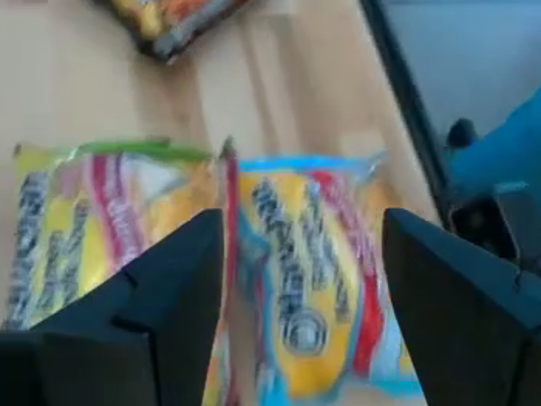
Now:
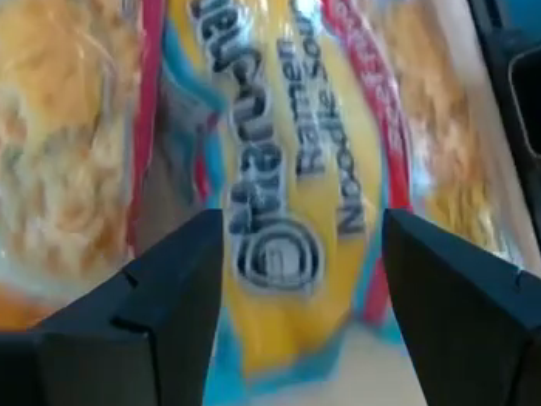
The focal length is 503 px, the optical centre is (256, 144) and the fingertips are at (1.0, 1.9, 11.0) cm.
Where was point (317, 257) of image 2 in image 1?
[325, 332]
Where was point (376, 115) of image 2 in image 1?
[356, 253]
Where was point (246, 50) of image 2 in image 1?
[282, 221]
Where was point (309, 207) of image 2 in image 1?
[320, 304]
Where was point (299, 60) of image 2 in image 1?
[311, 223]
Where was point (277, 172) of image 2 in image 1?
[304, 290]
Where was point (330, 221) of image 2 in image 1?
[331, 312]
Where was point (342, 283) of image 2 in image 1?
[340, 347]
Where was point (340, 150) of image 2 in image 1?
[335, 274]
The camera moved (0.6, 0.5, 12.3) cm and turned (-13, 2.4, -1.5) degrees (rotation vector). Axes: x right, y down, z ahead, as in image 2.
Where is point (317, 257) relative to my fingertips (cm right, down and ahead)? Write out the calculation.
Same point in image 1: (325, 332)
Lens distortion: small
Without the rotation = (325, 332) rotated by (13, -2.4, 1.5) degrees = (297, 211)
Disparity in y = 211 - 257 = -46 px
Pixels from centre = 211 - 144 = 67 px
Depth = (focal length * move down - pixels from centre * move ahead) / disparity = (503 * 0.5 - 67 * 12.3) / (-46) = (251.5 - 824.1) / (-46) = -572.6 / (-46) = 12.4 cm
Right of the camera = (x - centre x) * depth / focal length = (317 - 256) * 12.4 / 503 = 1.5 cm
Down from the camera = (y - centre y) * depth / focal length = (257 - 144) * 12.4 / 503 = 2.8 cm
Offset = (right, down, depth) - fingertips = (1.5, 2.8, 12.4) - (1.0, 1.9, 11.0) = (0.5, 0.9, 1.4) cm
Is that point where the fingertips would close? maybe
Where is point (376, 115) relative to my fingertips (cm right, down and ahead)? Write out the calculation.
Same point in image 1: (356, 253)
Lens distortion: small
Without the rotation = (356, 253) rotated by (13, -2.4, 1.5) degrees = (331, 139)
Disparity in x = 331 - 376 = -45 px
Pixels from centre = 331 - 256 = 75 px
Depth = (focal length * move right - pixels from centre * move ahead) / disparity = (503 * 0.6 - 75 * 12.3) / (-45) = (301.8 - 922.5) / (-45) = -620.7 / (-45) = 13.8 cm
Right of the camera = (x - centre x) * depth / focal length = (376 - 256) * 13.8 / 503 = 3.3 cm
Down from the camera = (y - centre y) * depth / focal length = (115 - 144) * 13.8 / 503 = -0.8 cm
Offset = (right, down, depth) - fingertips = (3.3, -0.8, 13.8) - (1.0, 1.9, 11.0) = (2.3, -2.7, 2.8) cm
Is that point where the fingertips would close? no
